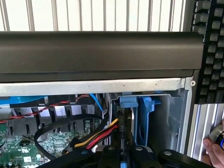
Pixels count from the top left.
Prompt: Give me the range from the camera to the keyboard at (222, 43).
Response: approximately 29.0 centimeters

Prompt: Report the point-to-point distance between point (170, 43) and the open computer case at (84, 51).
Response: approximately 7.1 centimeters

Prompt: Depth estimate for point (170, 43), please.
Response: approximately 13.8 centimeters

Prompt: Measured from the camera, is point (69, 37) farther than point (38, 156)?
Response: no

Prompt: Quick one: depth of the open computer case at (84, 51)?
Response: approximately 12.7 centimeters

